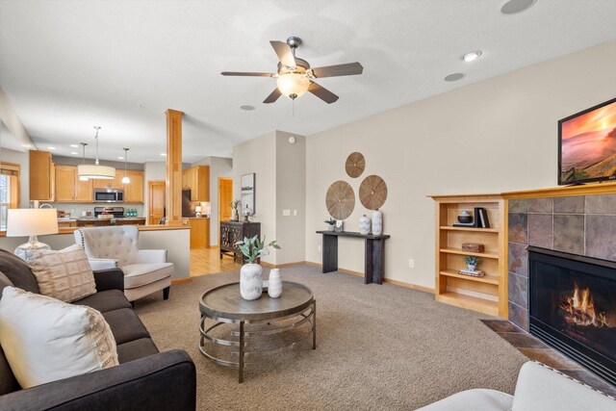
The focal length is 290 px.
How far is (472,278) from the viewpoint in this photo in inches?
134

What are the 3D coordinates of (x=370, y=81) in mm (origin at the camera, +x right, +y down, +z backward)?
(744, -1488, -3498)

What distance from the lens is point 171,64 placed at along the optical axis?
10.0ft

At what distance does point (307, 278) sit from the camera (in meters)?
4.71

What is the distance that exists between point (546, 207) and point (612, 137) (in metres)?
0.69

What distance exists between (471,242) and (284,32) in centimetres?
316

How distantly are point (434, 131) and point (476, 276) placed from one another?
6.40 feet

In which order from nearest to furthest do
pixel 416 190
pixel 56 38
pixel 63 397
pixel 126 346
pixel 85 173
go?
pixel 63 397 < pixel 126 346 < pixel 56 38 < pixel 416 190 < pixel 85 173

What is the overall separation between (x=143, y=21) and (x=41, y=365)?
2.52 metres

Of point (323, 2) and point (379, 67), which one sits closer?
point (323, 2)

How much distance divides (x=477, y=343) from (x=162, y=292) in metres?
3.69

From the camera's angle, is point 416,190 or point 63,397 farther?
point 416,190

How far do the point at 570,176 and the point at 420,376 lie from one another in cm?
219

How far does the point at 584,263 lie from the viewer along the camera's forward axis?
217cm

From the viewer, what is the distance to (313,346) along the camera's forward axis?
239 centimetres

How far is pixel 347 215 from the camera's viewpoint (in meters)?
5.21

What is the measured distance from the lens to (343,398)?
179 cm

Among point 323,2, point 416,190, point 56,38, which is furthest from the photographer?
point 416,190

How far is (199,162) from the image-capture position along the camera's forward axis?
9.05 m

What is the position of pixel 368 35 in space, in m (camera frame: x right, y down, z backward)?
(0.53, -1.50, -2.57)

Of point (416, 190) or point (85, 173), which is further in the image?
point (85, 173)

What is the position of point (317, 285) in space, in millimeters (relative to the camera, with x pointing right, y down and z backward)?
(135, 1184, -4324)

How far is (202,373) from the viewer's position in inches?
80.6
